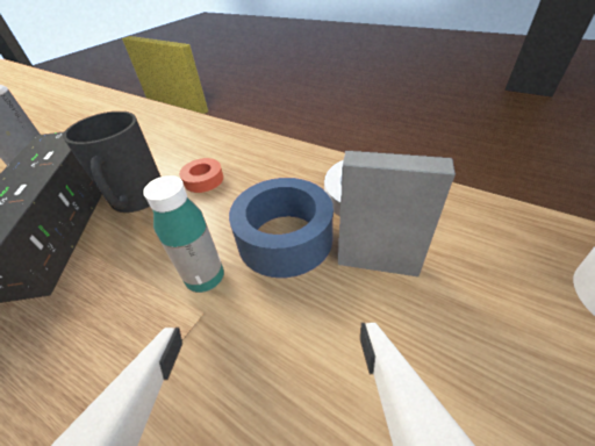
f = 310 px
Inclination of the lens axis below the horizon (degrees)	44
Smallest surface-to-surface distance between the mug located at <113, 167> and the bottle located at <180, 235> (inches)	4.6
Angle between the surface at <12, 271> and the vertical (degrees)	0
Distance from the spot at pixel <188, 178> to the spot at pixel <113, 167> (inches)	3.7
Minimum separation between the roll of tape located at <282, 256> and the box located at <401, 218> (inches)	0.4
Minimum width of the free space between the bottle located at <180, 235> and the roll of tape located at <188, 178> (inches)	5.0
